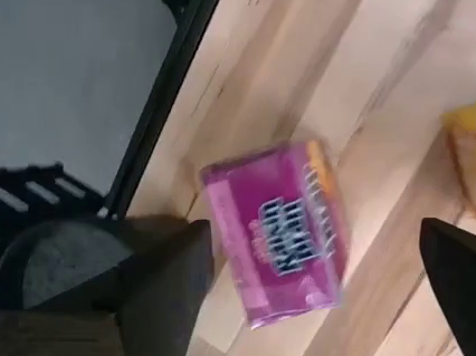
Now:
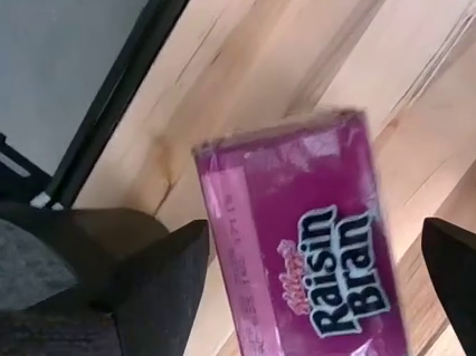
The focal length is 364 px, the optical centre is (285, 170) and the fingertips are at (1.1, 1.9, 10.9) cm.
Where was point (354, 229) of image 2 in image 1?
[293, 209]
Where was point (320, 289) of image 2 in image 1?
[276, 246]
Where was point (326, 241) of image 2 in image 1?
[277, 218]
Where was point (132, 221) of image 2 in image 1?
[167, 222]
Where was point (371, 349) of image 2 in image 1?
[309, 279]
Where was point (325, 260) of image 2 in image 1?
[278, 229]
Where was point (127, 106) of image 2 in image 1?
[157, 138]
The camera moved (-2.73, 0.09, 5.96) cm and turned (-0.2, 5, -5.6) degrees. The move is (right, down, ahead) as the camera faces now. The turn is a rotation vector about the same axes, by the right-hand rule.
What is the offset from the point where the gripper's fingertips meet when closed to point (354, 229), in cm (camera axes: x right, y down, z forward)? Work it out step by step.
In image 1: (293, 209)
Lens distortion: small
Corrected for the turn = (293, 209) rotated by (0.2, -5, 5.6) degrees = (257, 207)
Shift in x = 257 - 354 = -97 px
Pixels from centre = 257 - 285 = -28 px
Depth = (focal length * move right - pixels from centre * move ahead) / shift = (364 * (-2.73) - (-28) * 5.96) / (-97) = (-993.72 - (-166.88)) / (-97) = -826.84 / (-97) = 8.5 cm
Right of the camera = (x - centre x) * depth / focal length = (354 - 285) * 8.5 / 364 = 1.6 cm
Down from the camera = (y - centre y) * depth / focal length = (229 - 170) * 8.5 / 364 = 1.4 cm
From the fingertips = (right, down, depth) - fingertips = (1.6, 1.4, 8.5) - (1.1, 1.9, 10.9) = (0.5, -0.5, -2.4) cm
Is that point where the fingertips would close? maybe
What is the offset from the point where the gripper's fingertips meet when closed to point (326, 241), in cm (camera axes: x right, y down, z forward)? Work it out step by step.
In image 1: (277, 218)
Lens distortion: small
Corrected for the turn = (277, 218) rotated by (0.2, -5, 5.6) degrees = (241, 214)
Shift in x = 241 - 326 = -85 px
Pixels from centre = 241 - 285 = -44 px
Depth = (focal length * move right - pixels from centre * move ahead) / shift = (364 * (-2.73) - (-44) * 5.96) / (-85) = (-993.72 - (-262.24)) / (-85) = -731.48 / (-85) = 8.6 cm
Right of the camera = (x - centre x) * depth / focal length = (326 - 285) * 8.6 / 364 = 1.0 cm
Down from the camera = (y - centre y) * depth / focal length = (241 - 170) * 8.6 / 364 = 1.7 cm
From the fingertips = (right, down, depth) - fingertips = (1.0, 1.7, 8.6) - (1.1, 1.9, 10.9) = (-0.1, -0.2, -2.3) cm
Is that point where the fingertips would close? yes
